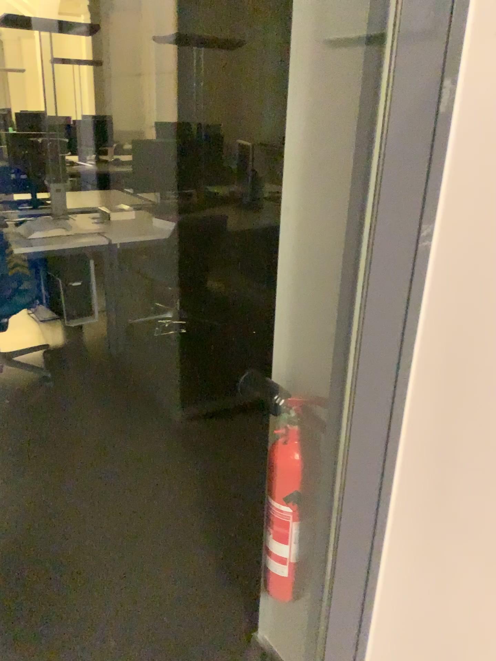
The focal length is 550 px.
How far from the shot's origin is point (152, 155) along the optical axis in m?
3.86

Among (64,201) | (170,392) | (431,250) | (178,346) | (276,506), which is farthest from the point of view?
(64,201)

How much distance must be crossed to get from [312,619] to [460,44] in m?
1.05

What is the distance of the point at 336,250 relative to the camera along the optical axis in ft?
3.34

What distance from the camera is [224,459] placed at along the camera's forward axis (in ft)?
8.17

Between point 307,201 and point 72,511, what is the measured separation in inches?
65.2

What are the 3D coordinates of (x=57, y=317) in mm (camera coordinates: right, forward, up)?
(-1198, 3471, 36)

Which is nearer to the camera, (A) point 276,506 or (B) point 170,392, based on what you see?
(A) point 276,506

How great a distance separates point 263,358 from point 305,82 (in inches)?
103

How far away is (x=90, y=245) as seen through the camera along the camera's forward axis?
3184mm

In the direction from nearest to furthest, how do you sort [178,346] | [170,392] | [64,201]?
[170,392] < [178,346] < [64,201]

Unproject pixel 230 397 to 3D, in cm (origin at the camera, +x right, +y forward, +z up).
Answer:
(-9, 303, -41)

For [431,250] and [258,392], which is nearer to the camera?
[431,250]

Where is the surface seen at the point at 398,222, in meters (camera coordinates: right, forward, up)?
(0.21, 0.78, 0.14)

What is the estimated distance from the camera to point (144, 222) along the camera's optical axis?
156 inches

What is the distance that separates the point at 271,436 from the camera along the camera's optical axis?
112 cm

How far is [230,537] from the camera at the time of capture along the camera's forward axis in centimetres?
203

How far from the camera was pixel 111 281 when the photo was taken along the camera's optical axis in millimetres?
3303

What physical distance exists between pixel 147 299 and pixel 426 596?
3178mm

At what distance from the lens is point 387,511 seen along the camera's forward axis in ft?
3.36

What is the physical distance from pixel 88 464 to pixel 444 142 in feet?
6.88

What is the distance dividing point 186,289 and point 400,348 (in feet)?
9.11
